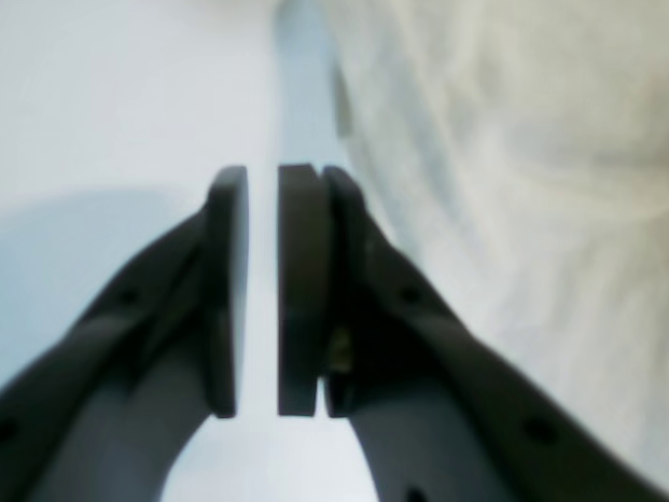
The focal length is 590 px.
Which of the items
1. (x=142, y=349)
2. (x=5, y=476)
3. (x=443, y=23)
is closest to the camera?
(x=5, y=476)

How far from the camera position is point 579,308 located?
166 millimetres

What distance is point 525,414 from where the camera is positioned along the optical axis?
0.068 m

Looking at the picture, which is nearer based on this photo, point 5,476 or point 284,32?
point 5,476

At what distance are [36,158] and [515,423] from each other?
13.8 centimetres

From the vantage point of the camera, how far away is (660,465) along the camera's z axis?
0.597 feet

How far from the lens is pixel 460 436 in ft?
0.225

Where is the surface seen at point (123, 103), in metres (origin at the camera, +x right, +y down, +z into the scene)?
(-0.055, -0.038, 0.146)

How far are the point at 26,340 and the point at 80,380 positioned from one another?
0.397 ft

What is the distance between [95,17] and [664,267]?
160 millimetres

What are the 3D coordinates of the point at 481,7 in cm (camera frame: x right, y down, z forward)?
(3.4, -5.7, 14.0)

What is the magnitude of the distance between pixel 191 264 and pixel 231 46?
2.84 inches

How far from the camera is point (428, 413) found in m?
0.077

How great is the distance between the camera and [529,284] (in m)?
0.163

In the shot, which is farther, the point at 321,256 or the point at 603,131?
the point at 603,131

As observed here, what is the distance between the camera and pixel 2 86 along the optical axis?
144 mm

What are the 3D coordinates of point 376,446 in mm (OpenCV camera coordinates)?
(7, 32, 98)

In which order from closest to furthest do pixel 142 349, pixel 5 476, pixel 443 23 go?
pixel 5 476 → pixel 142 349 → pixel 443 23

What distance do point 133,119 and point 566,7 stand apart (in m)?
0.108

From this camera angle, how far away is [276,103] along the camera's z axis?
0.146 meters

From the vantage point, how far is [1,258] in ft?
0.525

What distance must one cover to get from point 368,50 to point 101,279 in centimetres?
9.6
